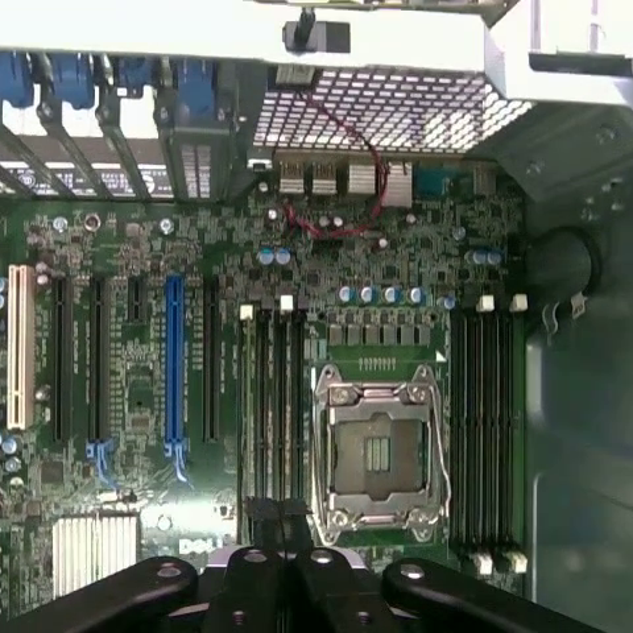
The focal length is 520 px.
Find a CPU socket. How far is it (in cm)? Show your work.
Position in the image: (380, 468)
Edges: (381, 383), (381, 528)
Span in the image = 528 - 383 = 145 px
True span ≈ 8.3 cm
Depth = focal length × true span / span in the image = 520 × 8.3 / 145 = 29.8 cm
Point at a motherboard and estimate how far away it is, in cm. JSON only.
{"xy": [176, 363], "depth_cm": 28.4}
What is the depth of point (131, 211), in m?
0.29
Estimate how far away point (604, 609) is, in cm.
24.9
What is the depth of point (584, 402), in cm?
26.6
